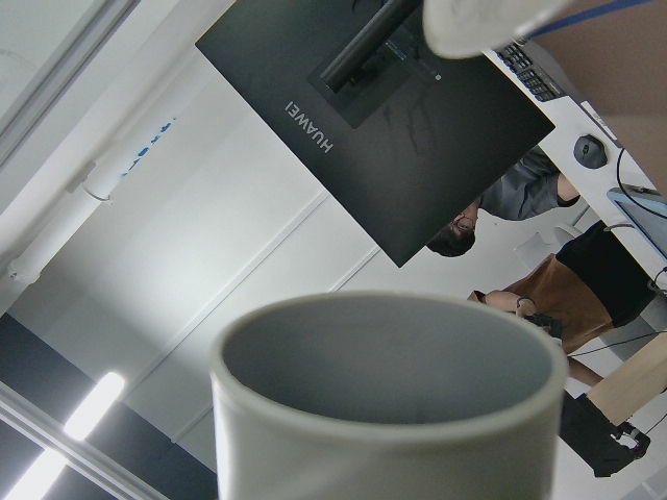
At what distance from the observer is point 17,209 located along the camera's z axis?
2019mm

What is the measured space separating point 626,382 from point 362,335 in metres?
1.701

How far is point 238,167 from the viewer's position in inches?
101.50

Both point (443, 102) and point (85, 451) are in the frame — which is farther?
point (85, 451)

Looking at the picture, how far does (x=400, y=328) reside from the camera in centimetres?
15.2

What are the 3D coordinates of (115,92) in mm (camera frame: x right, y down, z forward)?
(-874, -623, 1916)

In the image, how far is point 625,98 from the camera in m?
0.567

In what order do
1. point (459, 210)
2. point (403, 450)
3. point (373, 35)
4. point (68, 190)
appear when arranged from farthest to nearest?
point (68, 190), point (459, 210), point (373, 35), point (403, 450)

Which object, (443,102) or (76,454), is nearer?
(443,102)

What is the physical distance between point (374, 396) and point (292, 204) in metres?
2.508

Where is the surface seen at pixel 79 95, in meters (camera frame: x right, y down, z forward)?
(-0.991, -0.595, 1.868)

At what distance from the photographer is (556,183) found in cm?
158.6

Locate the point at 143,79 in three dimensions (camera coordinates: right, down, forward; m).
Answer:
(-0.799, -0.705, 2.009)

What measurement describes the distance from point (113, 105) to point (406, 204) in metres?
1.676

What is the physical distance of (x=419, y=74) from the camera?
74.9cm

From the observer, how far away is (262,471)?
0.095 meters

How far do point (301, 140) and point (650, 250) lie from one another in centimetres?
103.0

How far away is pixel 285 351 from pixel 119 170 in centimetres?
229.9

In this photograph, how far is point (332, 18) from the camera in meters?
0.785

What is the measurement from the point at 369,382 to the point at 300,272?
2594 mm

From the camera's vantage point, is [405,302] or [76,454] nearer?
[405,302]

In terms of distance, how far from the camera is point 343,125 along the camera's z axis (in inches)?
30.37

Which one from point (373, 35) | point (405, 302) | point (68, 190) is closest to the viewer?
point (405, 302)
